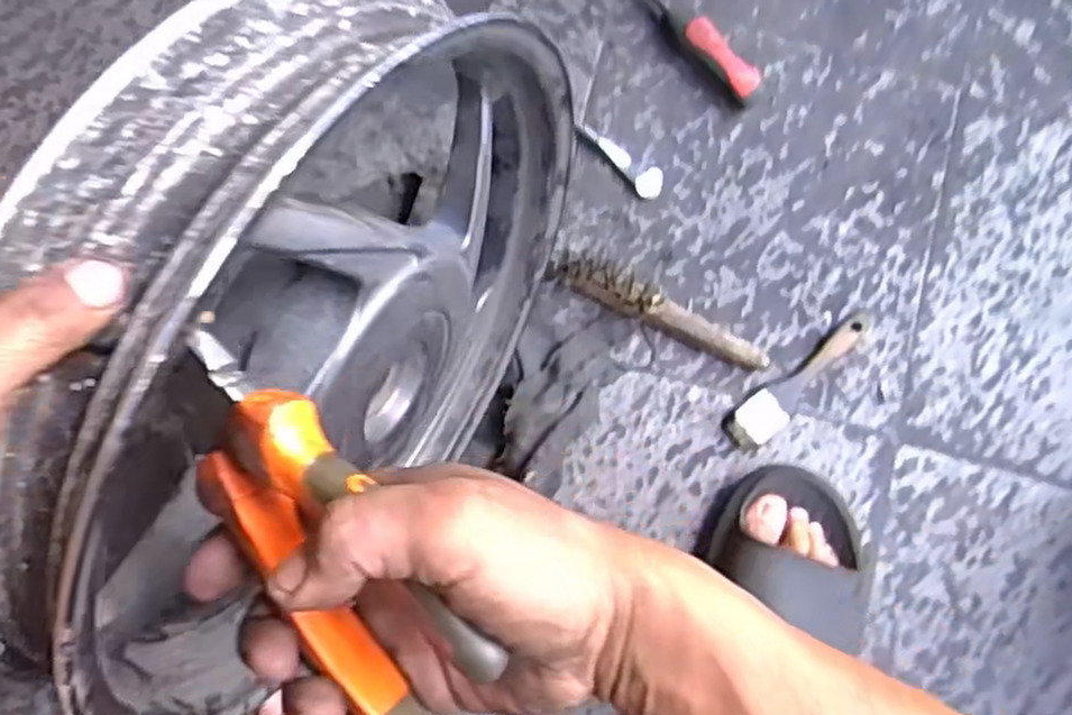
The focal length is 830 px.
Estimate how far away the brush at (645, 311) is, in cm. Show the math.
Opposite edges: (553, 259), (769, 363)
Actual span across the view ≈ 18.3 cm
Apparent span = √((769 - 553)² + (363 - 259)²) = 240 px
Depth = focal length × actual span / apparent span = 830 × 18.3 / 240 = 63.3 cm
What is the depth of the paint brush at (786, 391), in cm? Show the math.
Opposite edges: (732, 442), (869, 320)
Actual span across the view ≈ 14.2 cm
Apparent span = √((869 - 732)² + (442 - 320)²) = 183 px
Depth = focal length × actual span / apparent span = 830 × 14.2 / 183 = 64.4 cm
